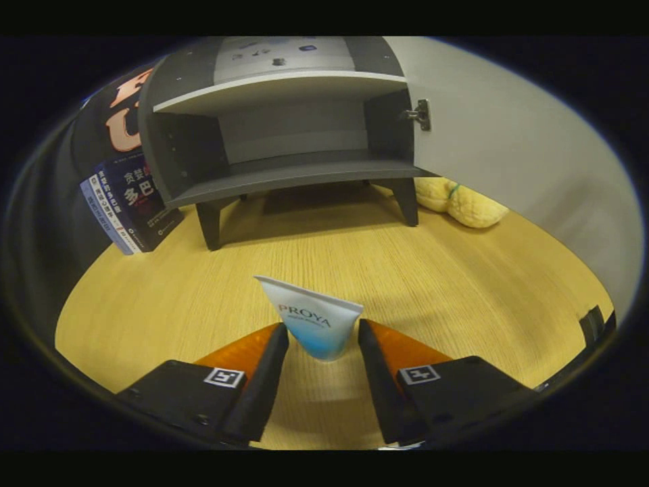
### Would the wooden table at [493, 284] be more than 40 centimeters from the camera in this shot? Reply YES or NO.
NO

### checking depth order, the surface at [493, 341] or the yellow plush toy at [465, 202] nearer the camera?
Looking at the surface at [493, 341] and the yellow plush toy at [465, 202], what sits nearer the lens is the surface at [493, 341].

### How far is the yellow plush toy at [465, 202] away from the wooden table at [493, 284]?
The yellow plush toy at [465, 202] and the wooden table at [493, 284] sit about 15.1 centimeters from each other.

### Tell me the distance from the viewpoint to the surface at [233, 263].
The camera is separated from the surface at [233, 263] by 27.4 centimeters.

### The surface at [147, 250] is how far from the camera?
Measured from the camera, the surface at [147, 250] is 33.3 centimeters away.

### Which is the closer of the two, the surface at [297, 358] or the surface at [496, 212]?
Depth-wise, of the surface at [297, 358] and the surface at [496, 212], the nearer is the surface at [297, 358].

